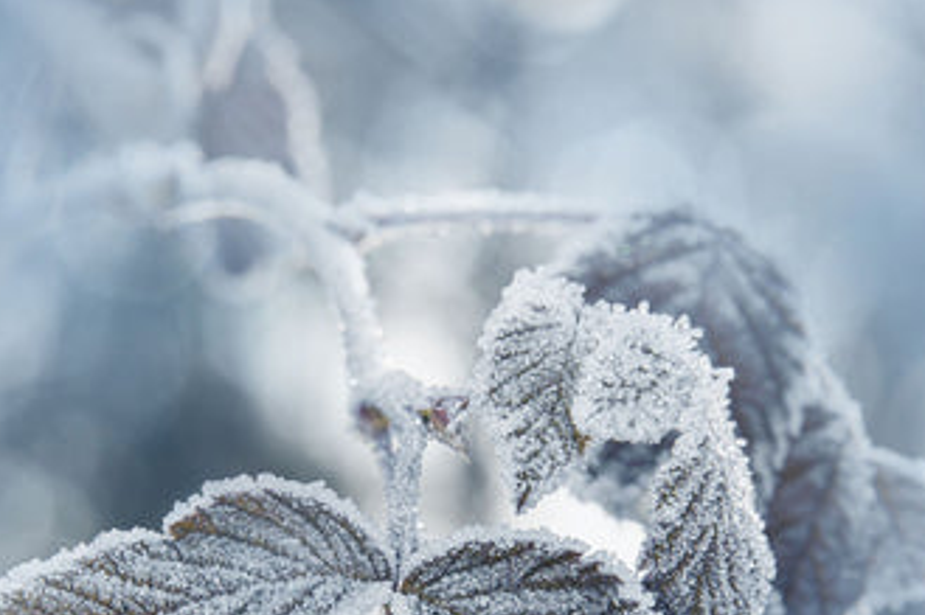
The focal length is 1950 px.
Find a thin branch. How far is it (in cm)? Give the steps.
Location: (459, 217)
Opposite edges: (335, 223), (603, 212)
Size in the image = √((603 - 335)² + (223 - 212)²) = 268 px
True size ≈ 3.4 cm
Depth = focal length × true size / size in the image = 1950 × 3.4 / 268 = 24.7 cm
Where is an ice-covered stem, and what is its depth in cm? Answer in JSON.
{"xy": [400, 481], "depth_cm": 20.9}
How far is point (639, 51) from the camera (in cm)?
36.5
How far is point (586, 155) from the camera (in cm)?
36.4
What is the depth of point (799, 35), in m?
0.360
